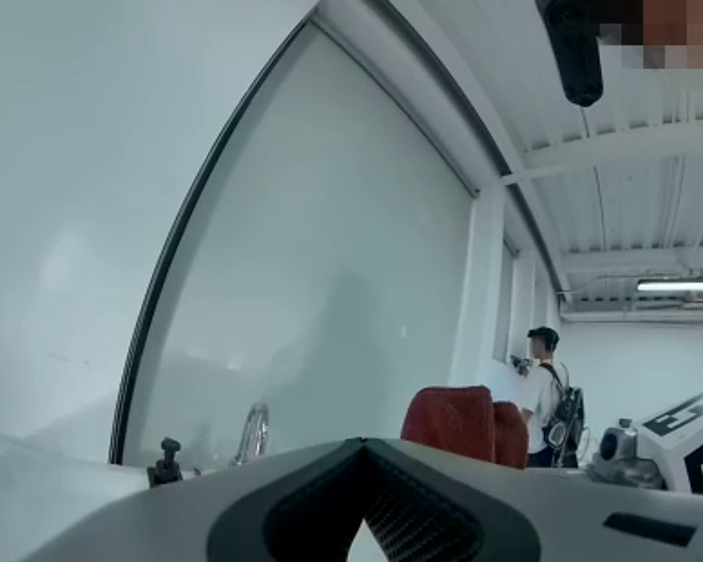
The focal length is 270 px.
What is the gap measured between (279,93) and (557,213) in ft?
9.193

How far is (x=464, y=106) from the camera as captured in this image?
1596mm

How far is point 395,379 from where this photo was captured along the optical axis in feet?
3.979

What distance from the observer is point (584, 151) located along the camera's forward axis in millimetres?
1543

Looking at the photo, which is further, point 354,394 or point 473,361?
point 473,361

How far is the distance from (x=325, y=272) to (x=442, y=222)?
98.5 cm

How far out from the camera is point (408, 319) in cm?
131.3

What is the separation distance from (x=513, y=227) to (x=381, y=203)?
182.2 cm

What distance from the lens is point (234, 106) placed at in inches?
25.31

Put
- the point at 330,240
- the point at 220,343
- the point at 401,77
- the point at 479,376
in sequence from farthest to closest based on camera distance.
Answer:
the point at 479,376 > the point at 401,77 > the point at 330,240 > the point at 220,343

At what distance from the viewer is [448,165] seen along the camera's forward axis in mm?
1780

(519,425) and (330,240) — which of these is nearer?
(519,425)

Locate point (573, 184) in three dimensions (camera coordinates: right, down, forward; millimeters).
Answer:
(1958, -920, 1997)

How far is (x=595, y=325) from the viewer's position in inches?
143.71

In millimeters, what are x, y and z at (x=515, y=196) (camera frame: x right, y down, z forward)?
(1467, -792, 2225)

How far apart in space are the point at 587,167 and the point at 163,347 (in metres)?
2.583

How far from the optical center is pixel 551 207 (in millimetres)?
2376

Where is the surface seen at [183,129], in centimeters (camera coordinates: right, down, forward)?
(-39.2, -36.5, 55.8)

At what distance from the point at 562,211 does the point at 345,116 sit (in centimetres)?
248.4

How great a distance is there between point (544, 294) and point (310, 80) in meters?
3.474

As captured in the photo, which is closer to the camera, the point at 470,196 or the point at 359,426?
the point at 359,426

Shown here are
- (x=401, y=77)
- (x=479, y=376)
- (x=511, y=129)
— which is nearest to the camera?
(x=401, y=77)

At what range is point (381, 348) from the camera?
45.69 inches
